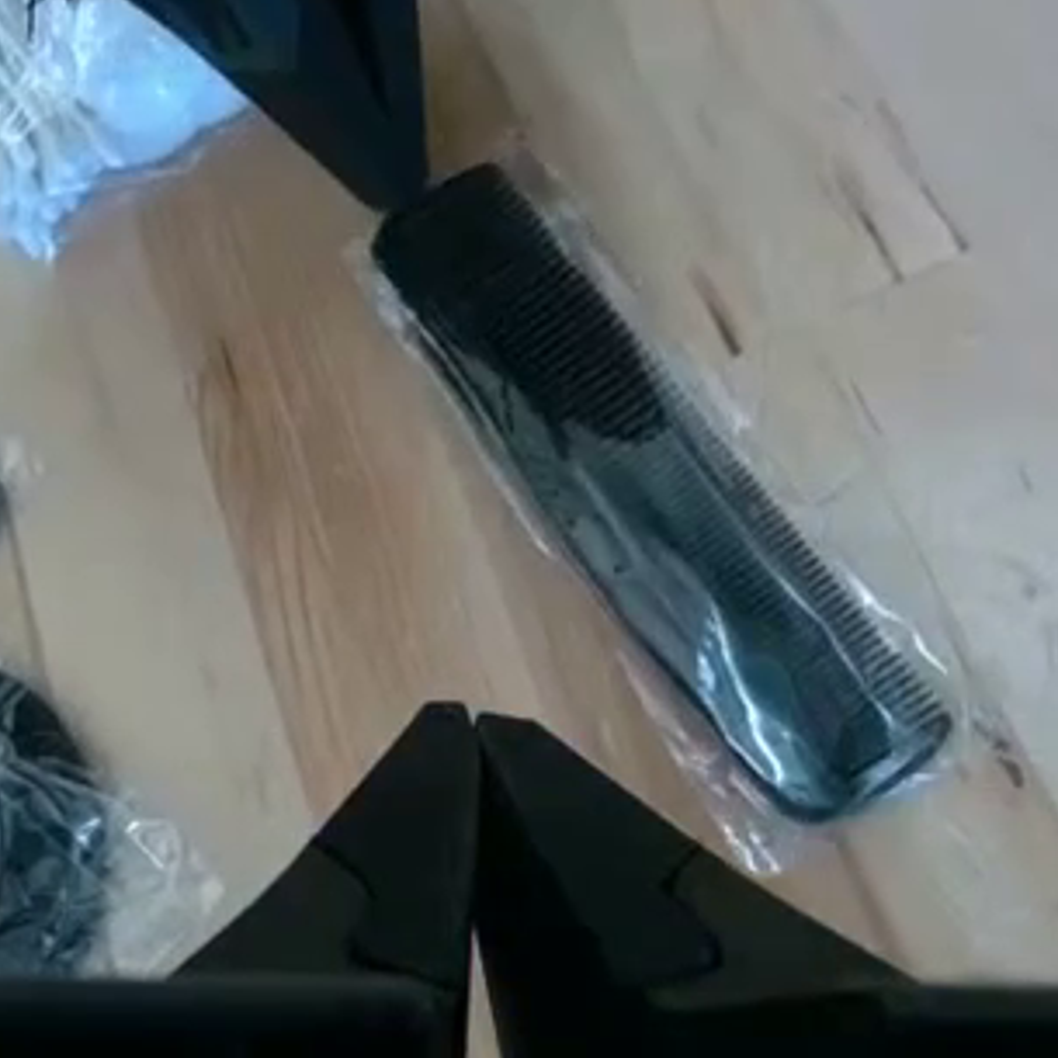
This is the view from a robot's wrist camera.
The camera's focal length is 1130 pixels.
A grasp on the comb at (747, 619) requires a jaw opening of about 31 millimeters.
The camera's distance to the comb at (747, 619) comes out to 172 millimeters.
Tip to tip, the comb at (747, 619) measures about 128 millimeters.
